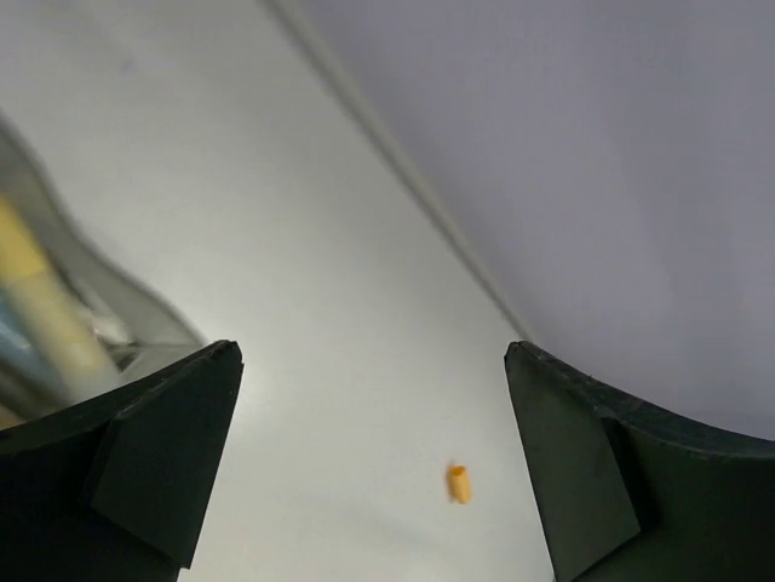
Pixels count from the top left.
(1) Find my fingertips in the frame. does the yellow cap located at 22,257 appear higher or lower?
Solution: higher
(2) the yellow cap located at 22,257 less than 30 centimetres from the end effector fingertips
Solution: yes
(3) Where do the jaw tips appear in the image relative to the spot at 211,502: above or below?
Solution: above
